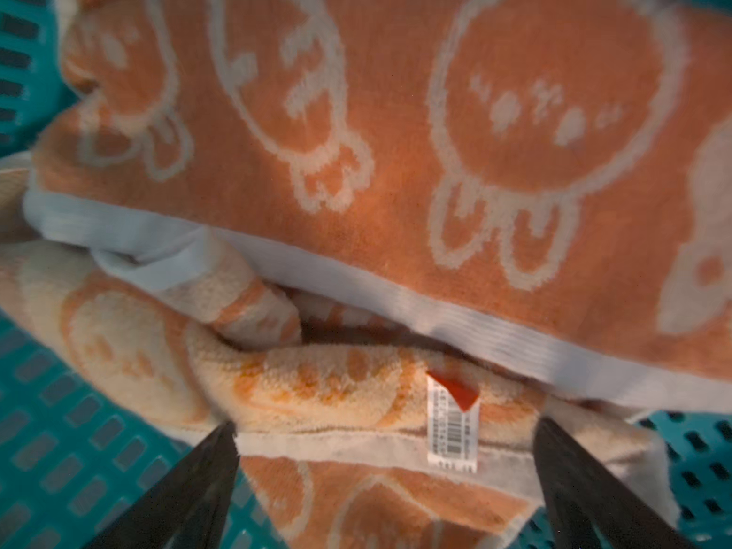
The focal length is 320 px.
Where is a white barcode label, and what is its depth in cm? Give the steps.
Position in the image: (452, 429)
Edges: (427, 424), (479, 424)
Apparent size = 479 − 427 = 52 px
Actual size ≈ 1.5 cm
Distance = focal length × actual size / apparent size = 320 × 1.5 / 52 = 9.2 cm
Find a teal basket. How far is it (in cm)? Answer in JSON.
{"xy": [23, 439], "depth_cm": 9.8}
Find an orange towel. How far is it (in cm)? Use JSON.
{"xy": [412, 195], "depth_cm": 8.1}
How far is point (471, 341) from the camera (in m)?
0.087
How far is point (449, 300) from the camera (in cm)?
8.6
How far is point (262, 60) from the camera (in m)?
0.077
